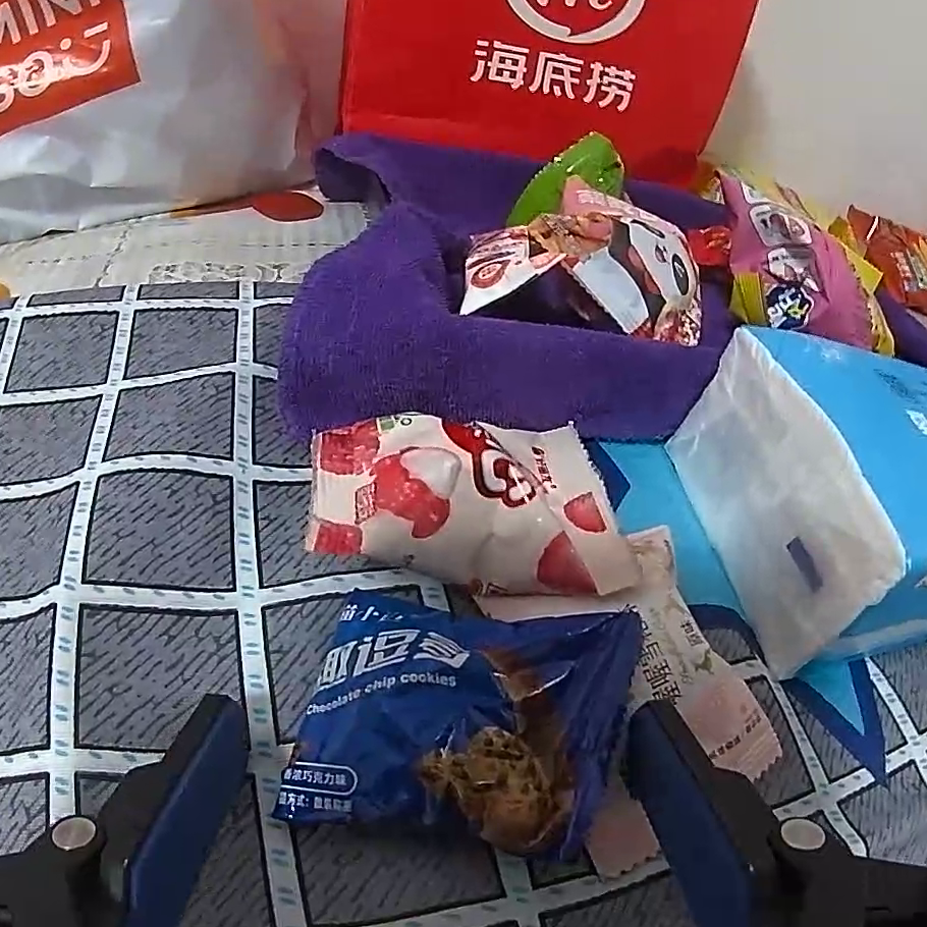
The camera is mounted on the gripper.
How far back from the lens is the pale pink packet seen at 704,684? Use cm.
12.0 cm
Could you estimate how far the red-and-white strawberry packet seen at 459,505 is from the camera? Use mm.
132 mm
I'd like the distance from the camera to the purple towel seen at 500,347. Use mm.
158 mm
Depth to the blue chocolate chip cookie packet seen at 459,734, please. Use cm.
10.6 cm
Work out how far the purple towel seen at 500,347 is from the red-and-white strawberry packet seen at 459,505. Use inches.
2.0 in
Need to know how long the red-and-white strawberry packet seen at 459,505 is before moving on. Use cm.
6.9 cm
